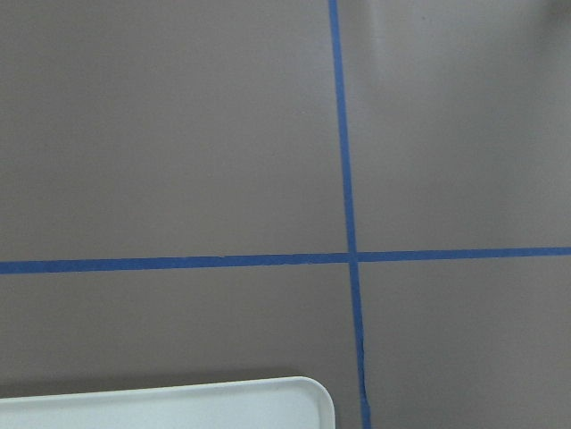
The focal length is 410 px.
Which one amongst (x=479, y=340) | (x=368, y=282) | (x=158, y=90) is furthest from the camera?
(x=479, y=340)

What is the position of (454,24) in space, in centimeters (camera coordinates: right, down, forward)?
(20.8, -23.7, 51.1)

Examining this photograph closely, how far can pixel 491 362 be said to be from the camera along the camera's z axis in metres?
0.45

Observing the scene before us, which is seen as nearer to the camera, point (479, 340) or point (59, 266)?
point (59, 266)

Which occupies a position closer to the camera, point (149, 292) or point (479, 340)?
point (149, 292)

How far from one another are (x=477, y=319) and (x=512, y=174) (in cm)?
18.1

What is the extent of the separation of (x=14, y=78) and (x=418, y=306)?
1.432 feet

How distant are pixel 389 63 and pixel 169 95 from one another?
249 millimetres

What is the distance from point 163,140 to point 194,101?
49 mm

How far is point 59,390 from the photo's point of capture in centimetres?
32.9

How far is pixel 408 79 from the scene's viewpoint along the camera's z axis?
47.7 centimetres

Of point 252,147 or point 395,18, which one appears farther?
point 395,18

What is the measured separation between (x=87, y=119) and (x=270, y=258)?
0.678 feet

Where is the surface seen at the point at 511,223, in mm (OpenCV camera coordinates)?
(266, 8, 489)

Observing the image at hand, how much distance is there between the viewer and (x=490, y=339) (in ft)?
1.49

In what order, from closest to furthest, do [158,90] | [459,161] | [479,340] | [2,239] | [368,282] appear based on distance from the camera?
1. [2,239]
2. [158,90]
3. [368,282]
4. [479,340]
5. [459,161]

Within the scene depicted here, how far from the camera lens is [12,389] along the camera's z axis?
320mm

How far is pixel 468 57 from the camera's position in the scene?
1.669 ft

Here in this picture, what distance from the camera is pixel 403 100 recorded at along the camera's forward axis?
1.542 ft

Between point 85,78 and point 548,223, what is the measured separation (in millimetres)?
535

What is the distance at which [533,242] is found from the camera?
0.49m

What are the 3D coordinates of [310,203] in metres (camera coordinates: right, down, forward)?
(0.025, -0.014, 0.418)

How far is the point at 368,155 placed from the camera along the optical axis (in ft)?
1.46
